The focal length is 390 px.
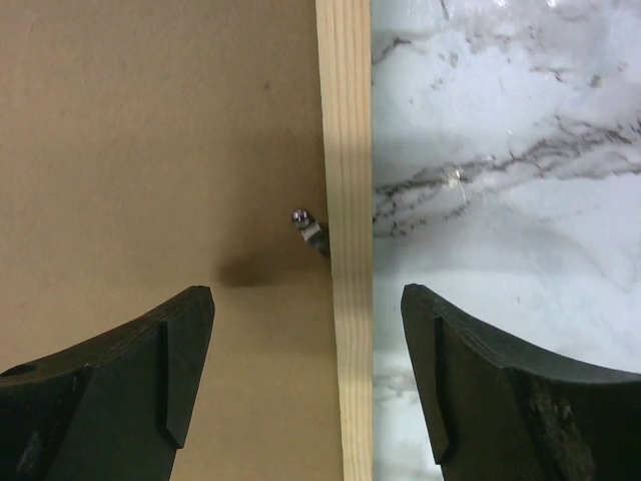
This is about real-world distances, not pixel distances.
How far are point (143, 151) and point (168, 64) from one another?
0.03 m

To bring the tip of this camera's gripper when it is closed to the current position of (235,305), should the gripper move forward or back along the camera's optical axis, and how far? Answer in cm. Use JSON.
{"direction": "forward", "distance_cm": 2.6}

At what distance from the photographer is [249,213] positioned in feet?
0.51

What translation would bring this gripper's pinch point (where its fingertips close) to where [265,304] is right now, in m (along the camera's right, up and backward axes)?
(-0.019, -0.007, -0.024)

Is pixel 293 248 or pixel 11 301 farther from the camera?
pixel 11 301

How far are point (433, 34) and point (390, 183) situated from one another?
0.05m

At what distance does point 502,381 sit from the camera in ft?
0.23

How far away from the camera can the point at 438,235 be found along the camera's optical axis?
0.16m

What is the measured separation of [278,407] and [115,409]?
0.440 feet

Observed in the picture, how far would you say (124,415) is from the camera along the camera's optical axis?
83 mm

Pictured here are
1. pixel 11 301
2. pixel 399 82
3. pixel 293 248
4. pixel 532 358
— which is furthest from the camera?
pixel 11 301

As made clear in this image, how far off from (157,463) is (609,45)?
177 mm

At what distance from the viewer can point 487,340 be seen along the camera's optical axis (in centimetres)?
9.0

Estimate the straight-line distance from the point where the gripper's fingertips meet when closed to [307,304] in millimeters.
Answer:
24

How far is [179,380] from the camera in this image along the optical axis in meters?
0.11

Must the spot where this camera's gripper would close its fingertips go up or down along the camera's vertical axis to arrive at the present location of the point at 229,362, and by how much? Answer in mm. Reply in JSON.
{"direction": "down", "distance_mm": 37}

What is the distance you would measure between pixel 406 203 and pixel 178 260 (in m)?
0.10

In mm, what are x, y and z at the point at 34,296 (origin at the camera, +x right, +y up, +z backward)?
(-138, -26, -186)

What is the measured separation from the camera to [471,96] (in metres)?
0.13

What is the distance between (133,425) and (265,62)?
4.35 inches

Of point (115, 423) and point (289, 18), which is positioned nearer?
point (115, 423)

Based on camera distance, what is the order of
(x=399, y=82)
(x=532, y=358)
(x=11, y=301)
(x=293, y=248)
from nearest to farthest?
(x=532, y=358)
(x=399, y=82)
(x=293, y=248)
(x=11, y=301)

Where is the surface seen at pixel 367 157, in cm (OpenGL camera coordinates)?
(1.4, 2.7, -12.5)

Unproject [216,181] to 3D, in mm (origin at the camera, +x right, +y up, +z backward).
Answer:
(-40, 23, -149)

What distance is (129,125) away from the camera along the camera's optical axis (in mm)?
144

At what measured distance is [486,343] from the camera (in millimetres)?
87
